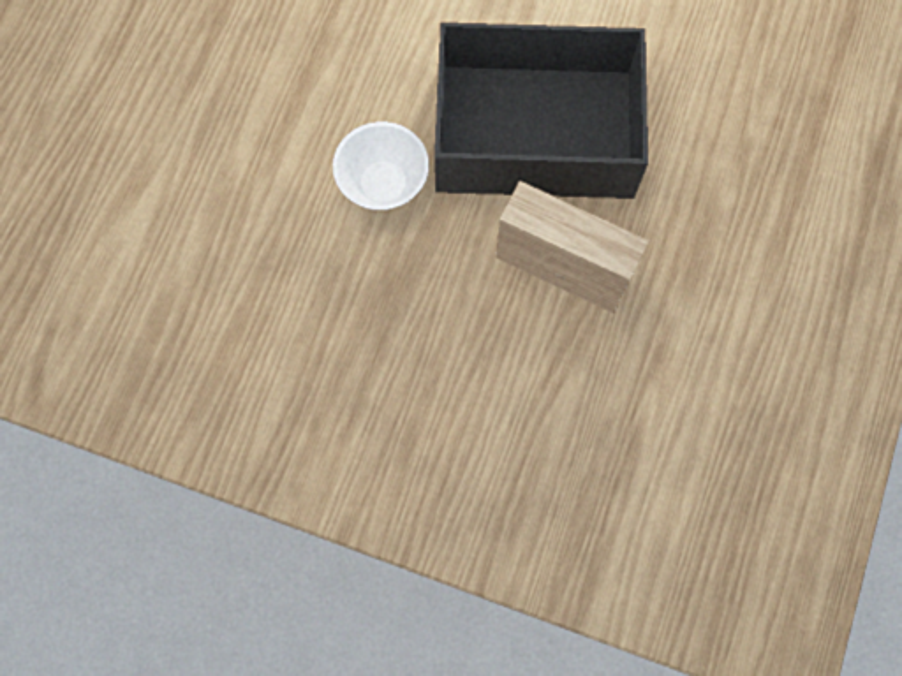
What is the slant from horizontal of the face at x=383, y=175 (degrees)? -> 0
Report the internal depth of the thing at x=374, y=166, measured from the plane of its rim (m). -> 0.037
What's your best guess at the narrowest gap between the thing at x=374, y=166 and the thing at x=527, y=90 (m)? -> 0.006
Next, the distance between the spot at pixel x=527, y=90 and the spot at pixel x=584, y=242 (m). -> 0.226
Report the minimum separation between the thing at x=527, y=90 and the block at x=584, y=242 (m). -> 0.030
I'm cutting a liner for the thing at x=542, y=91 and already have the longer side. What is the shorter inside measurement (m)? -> 0.134
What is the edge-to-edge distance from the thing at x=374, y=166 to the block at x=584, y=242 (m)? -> 0.089
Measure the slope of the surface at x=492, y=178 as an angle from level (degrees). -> 90
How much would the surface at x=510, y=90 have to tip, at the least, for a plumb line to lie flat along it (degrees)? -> 90
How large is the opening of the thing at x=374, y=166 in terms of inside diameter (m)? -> 0.085
